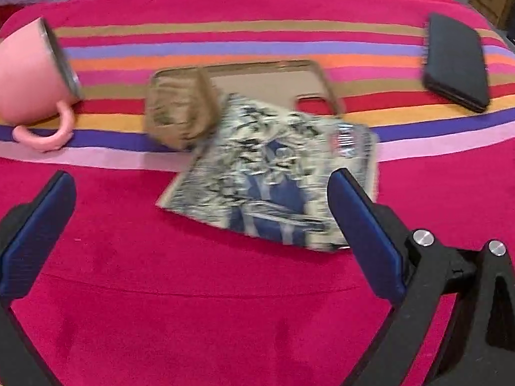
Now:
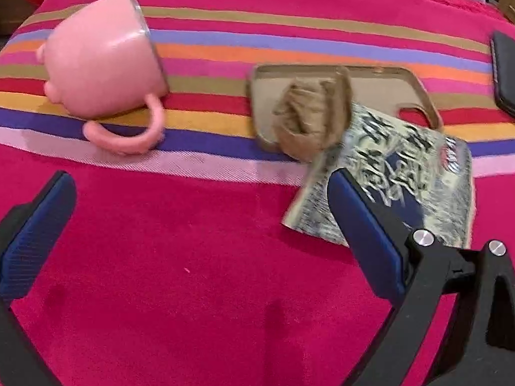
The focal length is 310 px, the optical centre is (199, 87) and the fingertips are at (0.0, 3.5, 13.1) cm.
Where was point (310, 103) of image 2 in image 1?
[174, 98]
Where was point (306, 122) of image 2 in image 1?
[170, 115]
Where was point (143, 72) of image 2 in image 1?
[51, 84]
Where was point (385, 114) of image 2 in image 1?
[273, 105]
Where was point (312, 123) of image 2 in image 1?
[177, 116]
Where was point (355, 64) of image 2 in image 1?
[260, 60]
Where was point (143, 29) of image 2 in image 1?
[49, 49]
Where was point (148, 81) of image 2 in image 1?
[56, 91]
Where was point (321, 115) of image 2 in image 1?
[187, 108]
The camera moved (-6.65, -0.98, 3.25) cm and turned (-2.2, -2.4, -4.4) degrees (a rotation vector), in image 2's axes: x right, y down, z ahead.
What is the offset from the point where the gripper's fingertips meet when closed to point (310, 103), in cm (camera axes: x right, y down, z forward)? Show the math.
Same point in image 1: (174, 98)
Lens distortion: small
Without the rotation = (174, 98) rotated by (2.2, 2.4, 4.4) degrees = (187, 85)
Disparity in x = 187 - 310 = -123 px
Pixels from centre = 187 - 199 = -12 px
Depth = (focal length * move right - pixels from centre * move ahead) / disparity = (310 * (-6.65) - (-12) * 3.25) / (-123) = (-2061.5 - (-39)) / (-123) = -2022.5 / (-123) = 16.4 cm
Right of the camera ~ 6.1 cm
Down from the camera ~ 0.9 cm
Offset = (right, down, depth) - fingertips = (6.1, 0.9, 16.4) - (0.0, 3.5, 13.1) = (6.1, -2.6, 3.3) cm
Between the fingers? no
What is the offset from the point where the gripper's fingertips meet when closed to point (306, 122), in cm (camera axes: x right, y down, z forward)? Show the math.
Same point in image 1: (170, 115)
Lens distortion: small
Without the rotation = (170, 115) rotated by (2.2, 2.4, 4.4) degrees = (182, 101)
Disparity in x = 182 - 306 = -124 px
Pixels from centre = 182 - 199 = -17 px
Depth = (focal length * move right - pixels from centre * move ahead) / disparity = (310 * (-6.65) - (-17) * 3.25) / (-124) = (-2061.5 - (-55.25)) / (-124) = -2006.25 / (-124) = 16.2 cm
Right of the camera ~ 5.8 cm
Down from the camera ~ 1.9 cm
Offset = (right, down, depth) - fingertips = (5.8, 1.9, 16.2) - (0.0, 3.5, 13.1) = (5.8, -1.6, 3.1) cm
Between the fingers? no
